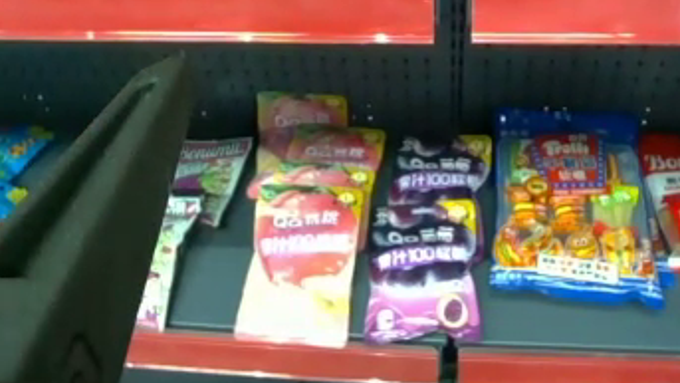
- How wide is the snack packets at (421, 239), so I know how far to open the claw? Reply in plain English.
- The physical width of the snack packets at (421, 239) comes out to 4.7 in.
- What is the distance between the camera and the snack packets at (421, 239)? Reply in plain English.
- By my estimate, the snack packets at (421, 239) are 26.5 in from the camera.
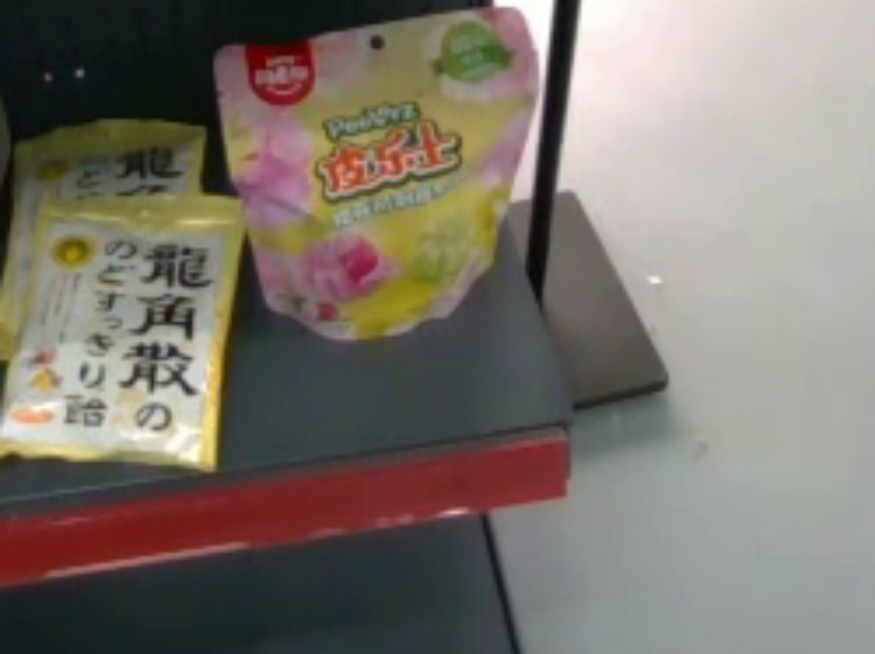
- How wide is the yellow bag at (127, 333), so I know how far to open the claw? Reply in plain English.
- The physical width of the yellow bag at (127, 333) comes out to 4.7 in.
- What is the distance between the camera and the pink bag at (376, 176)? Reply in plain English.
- By my estimate, the pink bag at (376, 176) is 25.4 in from the camera.
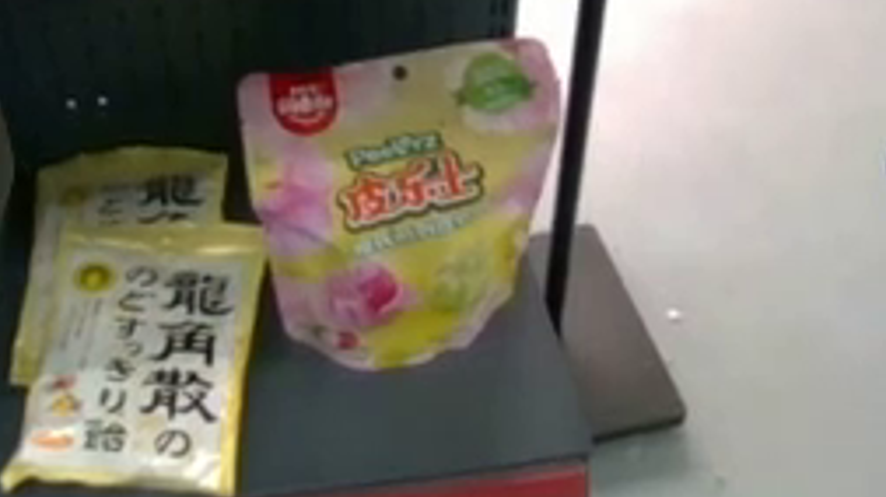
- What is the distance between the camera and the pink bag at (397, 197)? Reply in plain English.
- By my estimate, the pink bag at (397, 197) is 25.4 in from the camera.
